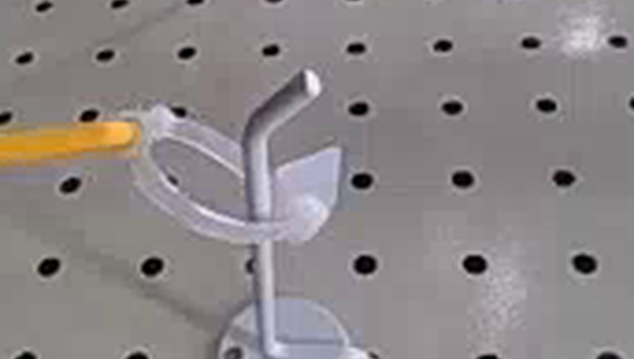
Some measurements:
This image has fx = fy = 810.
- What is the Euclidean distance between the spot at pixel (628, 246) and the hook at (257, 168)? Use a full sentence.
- In the real scene, the spot at pixel (628, 246) and the hook at (257, 168) are separated by 12.9 centimeters, point to point.
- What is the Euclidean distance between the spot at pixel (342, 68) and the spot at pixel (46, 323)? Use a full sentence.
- In the real scene, the spot at pixel (342, 68) and the spot at pixel (46, 323) are separated by 12.3 centimeters, point to point.
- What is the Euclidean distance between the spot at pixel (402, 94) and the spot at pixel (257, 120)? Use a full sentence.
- In the real scene, the spot at pixel (402, 94) and the spot at pixel (257, 120) are separated by 14.1 centimeters, point to point.
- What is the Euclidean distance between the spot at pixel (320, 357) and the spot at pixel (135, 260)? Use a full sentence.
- In the real scene, the spot at pixel (320, 357) and the spot at pixel (135, 260) are separated by 5.9 centimeters, point to point.
